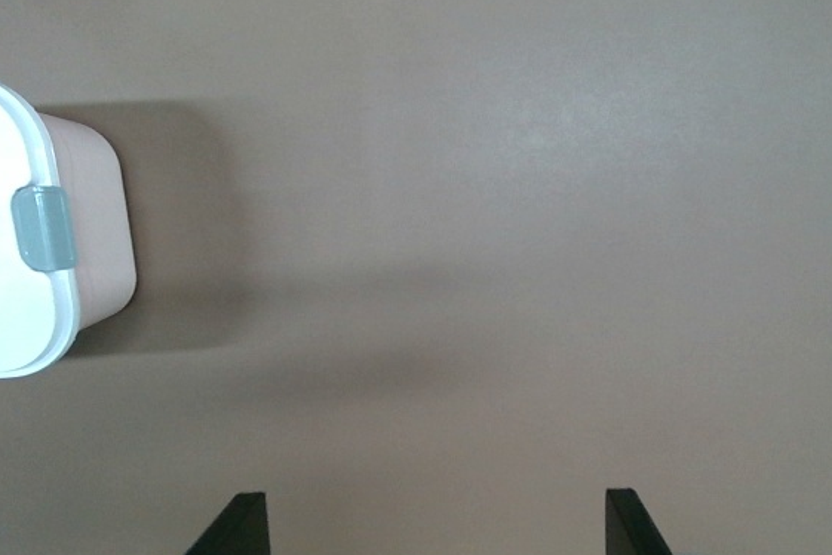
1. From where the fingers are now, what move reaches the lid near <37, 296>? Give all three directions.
left: 329 mm; up: 24 mm; forward: 288 mm
